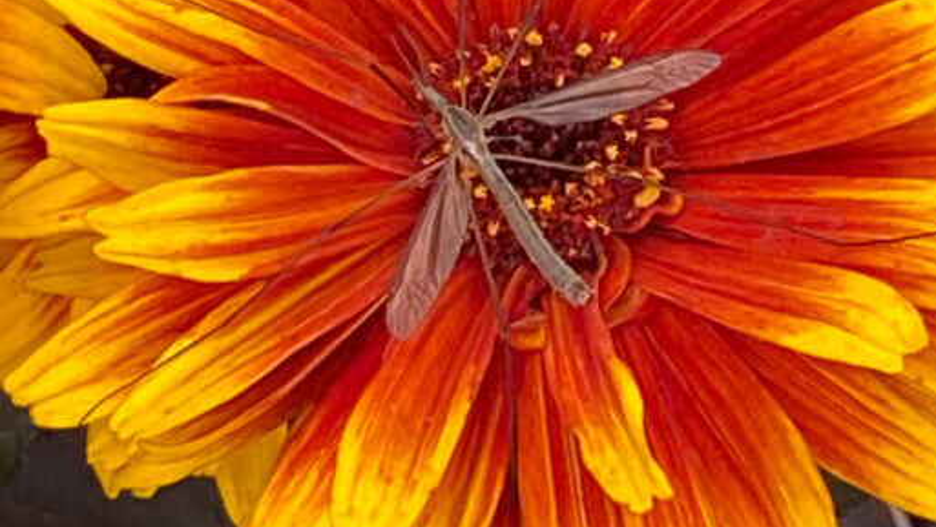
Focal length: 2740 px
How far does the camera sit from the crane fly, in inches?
The crane fly lies at roughly 7.3 in from the camera.
